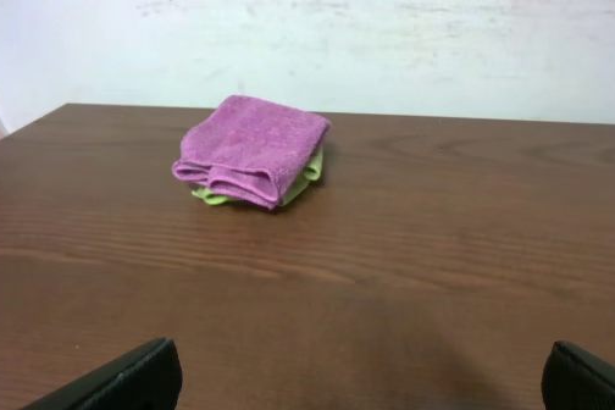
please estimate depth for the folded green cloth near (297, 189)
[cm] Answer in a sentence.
Relative to the camera, the folded green cloth near (297, 189) sits at a depth of 41.0 cm.
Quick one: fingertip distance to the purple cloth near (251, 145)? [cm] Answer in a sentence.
The distance separating the purple cloth near (251, 145) from the fingertips is 34.0 cm.
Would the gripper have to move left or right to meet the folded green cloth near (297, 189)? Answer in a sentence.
With respect to the fingers, the folded green cloth near (297, 189) is located on the left.
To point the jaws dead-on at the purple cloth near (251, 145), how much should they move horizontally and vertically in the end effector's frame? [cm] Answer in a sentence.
To center the purple cloth near (251, 145) on the tool axis, the gripper moves 10.8 cm left and 3.7 cm down.
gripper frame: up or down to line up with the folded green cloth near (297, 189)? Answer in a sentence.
In the tool frame, pointing straight at the folded green cloth near (297, 189) requires the gripper to move down.
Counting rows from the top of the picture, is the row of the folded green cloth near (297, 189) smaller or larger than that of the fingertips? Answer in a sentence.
The row number is smaller for the folded green cloth near (297, 189).
